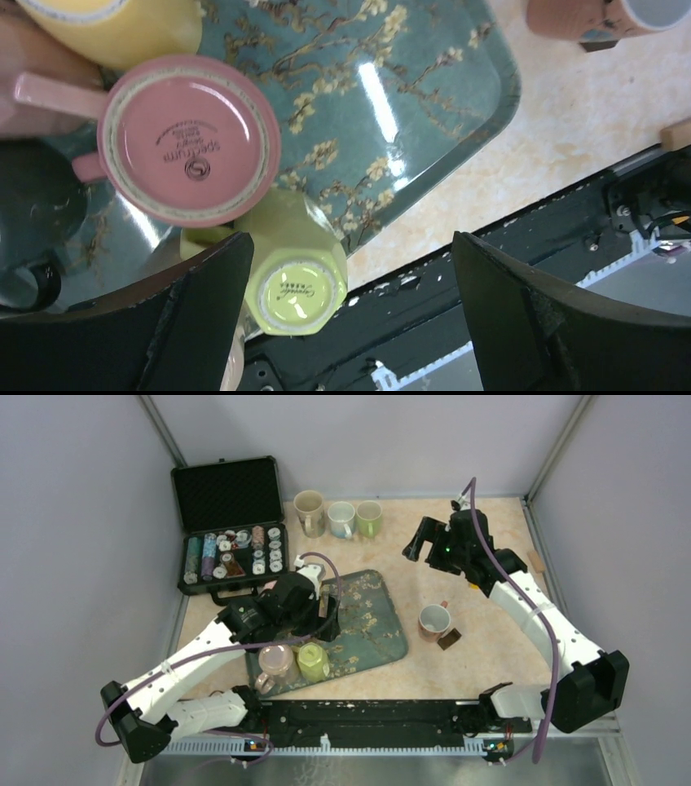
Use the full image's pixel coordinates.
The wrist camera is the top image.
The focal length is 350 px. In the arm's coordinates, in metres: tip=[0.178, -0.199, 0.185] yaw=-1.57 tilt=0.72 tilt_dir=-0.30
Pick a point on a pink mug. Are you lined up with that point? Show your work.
Pink mug: at (192, 142)
Where the gripper would land if lowered straight down: (301, 182)
Error right in the image ≈ -0.068 m
Error up in the image ≈ 0.040 m
Image right, in the arm's axes = (cos(yaw), sin(yaw)) = (cos(-1.57), sin(-1.57)) = (0.001, -1.000)
Image up, in the arm's axes = (-sin(yaw), cos(yaw)) = (1.000, 0.001)
Move = error right × image right + error up × image up = -0.068 × (0.001, -1.000) + 0.040 × (1.000, 0.001) = (0.040, 0.068) m
Goal = tip + move = (0.178, -0.199) + (0.040, 0.068) = (0.218, -0.131) m
Distance to move = √(0.040² + 0.068²) = 0.079 m
Lined up (within 0.02 m)? 0.079 ≥ 0.02, so no
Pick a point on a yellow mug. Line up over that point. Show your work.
Yellow mug: at (114, 24)
Where the gripper would land if lowered straight down: (301, 182)
Error right in the image ≈ -0.101 m
Error up in the image ≈ 0.096 m
Image right, in the arm's axes = (cos(yaw), sin(yaw)) = (cos(-1.57), sin(-1.57)) = (0.001, -1.000)
Image up, in the arm's axes = (-sin(yaw), cos(yaw)) = (1.000, 0.001)
Move = error right × image right + error up × image up = -0.101 × (0.001, -1.000) + 0.096 × (1.000, 0.001) = (0.096, 0.101) m
Goal = tip + move = (0.178, -0.199) + (0.096, 0.101) = (0.274, -0.098) m
Distance to move = √(0.096² + 0.101²) = 0.139 m
Lined up before moving (within 0.02 m)? 0.139 ≥ 0.02, so no
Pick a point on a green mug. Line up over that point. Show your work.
Green mug: at (294, 281)
Where the gripper would land if lowered straight down: (301, 182)
Error right in the image ≈ -0.019 m
Error up in the image ≈ -0.041 m
Image right, in the arm's axes = (cos(yaw), sin(yaw)) = (cos(-1.57), sin(-1.57)) = (0.001, -1.000)
Image up, in the arm's axes = (-sin(yaw), cos(yaw)) = (1.000, 0.001)
Move = error right × image right + error up × image up = -0.019 × (0.001, -1.000) + (-0.041) × (1.000, 0.001) = (-0.041, 0.019) m
Goal = tip + move = (0.178, -0.199) + (-0.041, 0.019) = (0.137, -0.180) m
Distance to move = √((-0.041)² + 0.019²) = 0.045 m
Lined up before moving (within 0.02 m)? 0.045 ≥ 0.02, so no
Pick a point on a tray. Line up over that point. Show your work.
Tray: at (423, 106)
Where the gripper would land if lowered straight down: (301, 182)
Error right in the image ≈ 0.113 m
Error up in the image ≈ 0.068 m
Image right, in the arm's axes = (cos(yaw), sin(yaw)) = (cos(-1.57), sin(-1.57)) = (0.001, -1.000)
Image up, in the arm's axes = (-sin(yaw), cos(yaw)) = (1.000, 0.001)
Move = error right × image right + error up × image up = 0.113 × (0.001, -1.000) + 0.068 × (1.000, 0.001) = (0.068, -0.113) m
Goal = tip + move = (0.178, -0.199) + (0.068, -0.113) = (0.246, -0.312) m
Distance to move = √(0.068² + (-0.113)²) = 0.132 m
Lined up before moving (within 0.02 m)? 0.132 ≥ 0.02, so no
